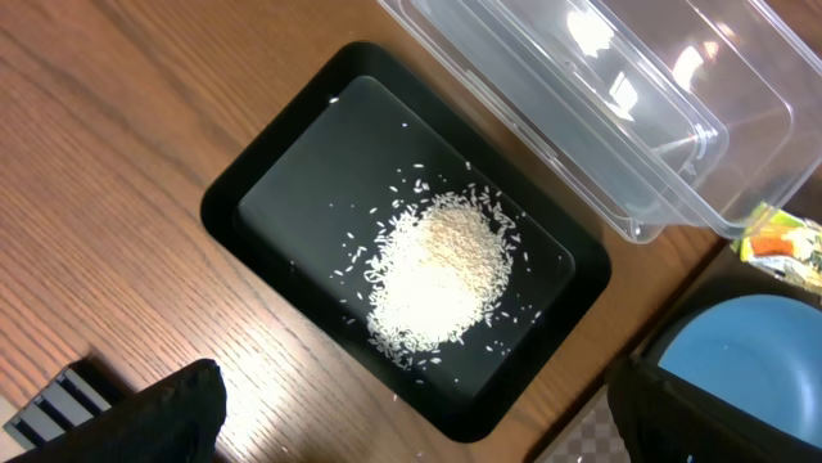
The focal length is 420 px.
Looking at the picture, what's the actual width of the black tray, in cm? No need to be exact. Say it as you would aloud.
Twenty centimetres
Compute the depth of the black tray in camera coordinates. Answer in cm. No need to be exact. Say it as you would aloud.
Thirty-five centimetres
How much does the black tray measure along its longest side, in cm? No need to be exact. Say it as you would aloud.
Twenty-nine centimetres
